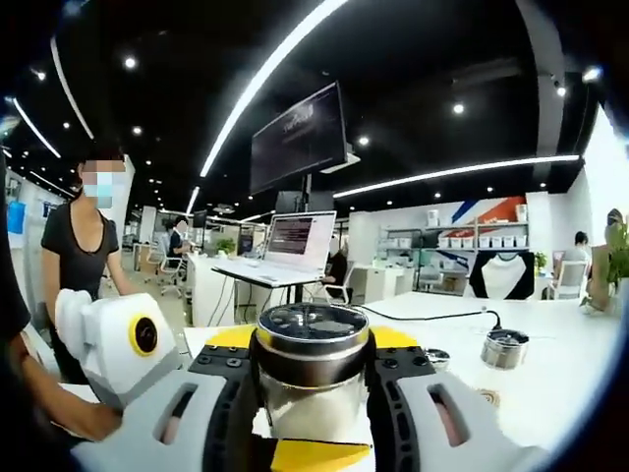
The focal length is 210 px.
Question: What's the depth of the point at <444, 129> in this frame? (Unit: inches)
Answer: 97.3in.

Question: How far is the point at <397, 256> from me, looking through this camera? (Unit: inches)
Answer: 198.4in.

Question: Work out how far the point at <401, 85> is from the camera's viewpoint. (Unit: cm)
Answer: 194.1cm.

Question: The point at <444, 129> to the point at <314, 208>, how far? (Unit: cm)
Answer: 253.7cm.

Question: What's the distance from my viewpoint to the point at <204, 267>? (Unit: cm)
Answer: 174.5cm.

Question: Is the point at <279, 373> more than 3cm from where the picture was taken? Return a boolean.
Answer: True

